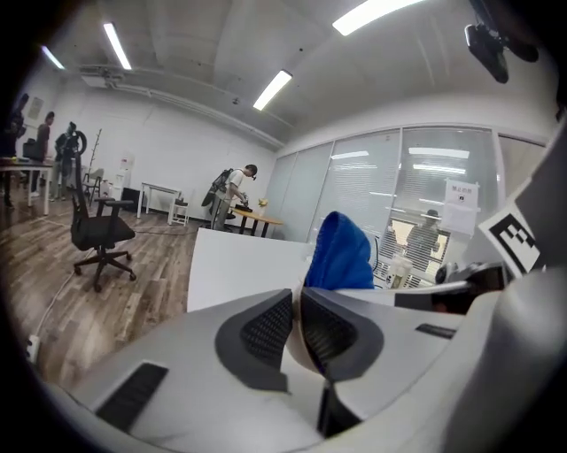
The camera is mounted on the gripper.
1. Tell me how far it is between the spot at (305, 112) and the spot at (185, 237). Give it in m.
3.8 m
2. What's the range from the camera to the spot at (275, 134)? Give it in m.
3.4 m
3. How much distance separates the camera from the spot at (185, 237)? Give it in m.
2.0 m
